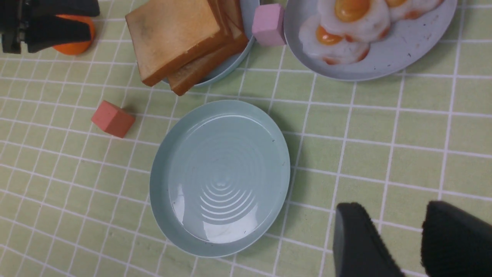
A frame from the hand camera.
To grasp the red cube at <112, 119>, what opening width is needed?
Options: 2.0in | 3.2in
2.0in

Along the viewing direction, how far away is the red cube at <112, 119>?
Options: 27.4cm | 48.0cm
48.0cm

